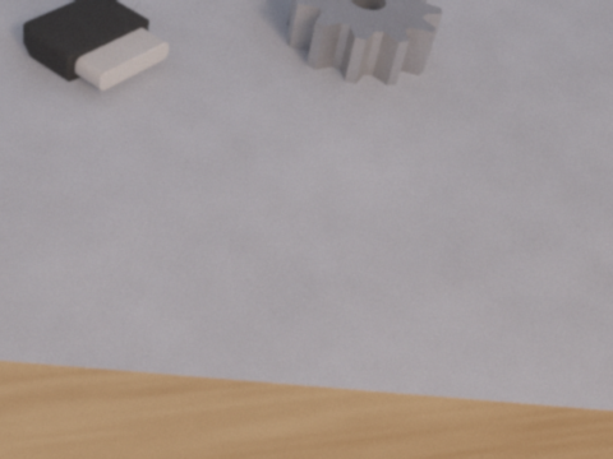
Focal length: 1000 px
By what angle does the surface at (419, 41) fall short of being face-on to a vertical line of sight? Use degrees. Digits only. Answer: 90
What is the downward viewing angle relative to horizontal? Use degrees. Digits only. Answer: 42
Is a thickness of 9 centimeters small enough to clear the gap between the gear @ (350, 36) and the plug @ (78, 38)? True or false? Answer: false
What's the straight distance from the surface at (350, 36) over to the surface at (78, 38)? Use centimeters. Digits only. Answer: 9
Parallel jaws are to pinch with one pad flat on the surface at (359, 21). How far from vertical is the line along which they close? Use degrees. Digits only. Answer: 0
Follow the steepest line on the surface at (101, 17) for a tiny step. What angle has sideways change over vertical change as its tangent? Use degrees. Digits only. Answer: 90
